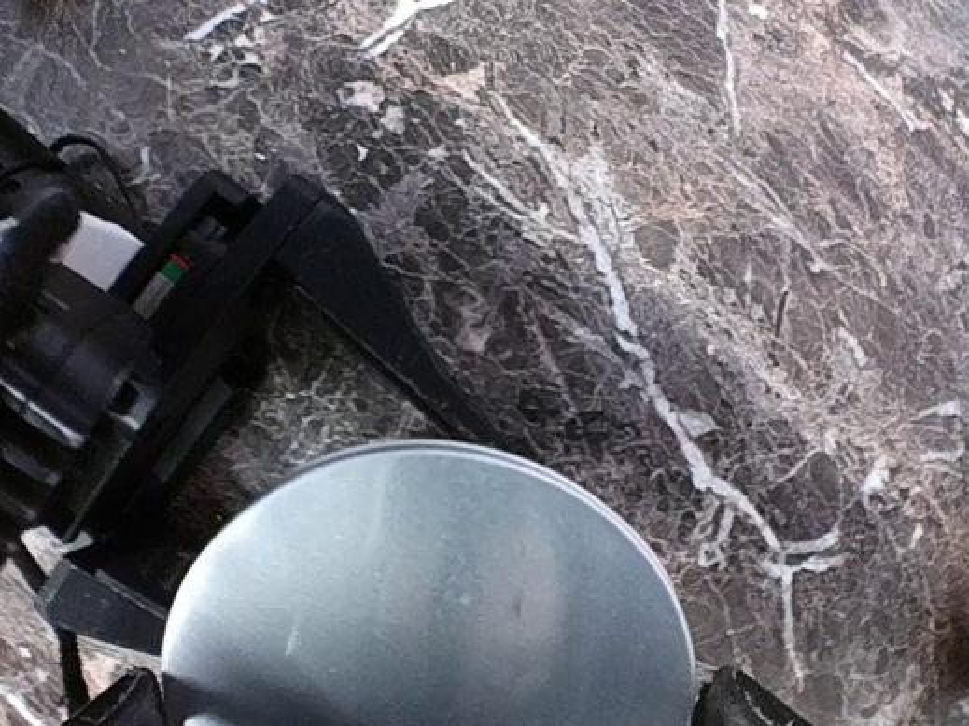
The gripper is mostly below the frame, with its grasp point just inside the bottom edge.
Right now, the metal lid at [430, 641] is 1.5 centimetres from the gripper tips.
